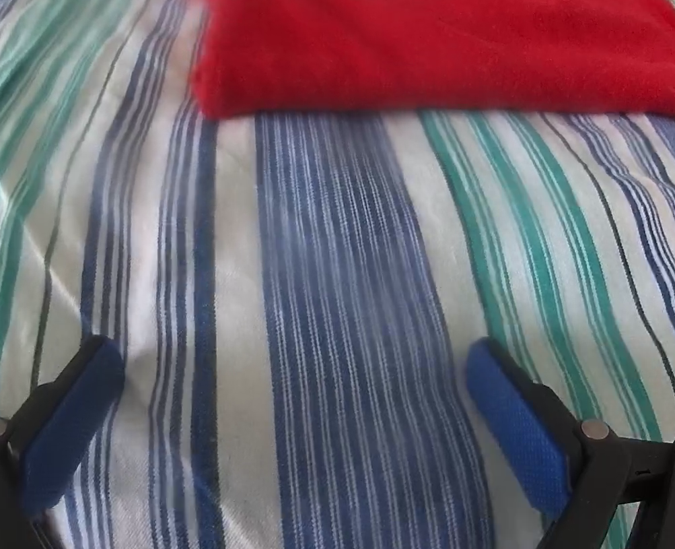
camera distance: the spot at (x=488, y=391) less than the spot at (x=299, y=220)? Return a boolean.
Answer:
true
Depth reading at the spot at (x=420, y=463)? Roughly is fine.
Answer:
approximately 10 centimeters
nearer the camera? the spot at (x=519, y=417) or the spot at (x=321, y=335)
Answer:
the spot at (x=519, y=417)
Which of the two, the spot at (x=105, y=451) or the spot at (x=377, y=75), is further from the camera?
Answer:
the spot at (x=377, y=75)
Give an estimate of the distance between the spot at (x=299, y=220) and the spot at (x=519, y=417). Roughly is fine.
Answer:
approximately 9 centimeters
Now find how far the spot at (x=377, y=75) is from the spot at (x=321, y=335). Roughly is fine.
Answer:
approximately 11 centimeters
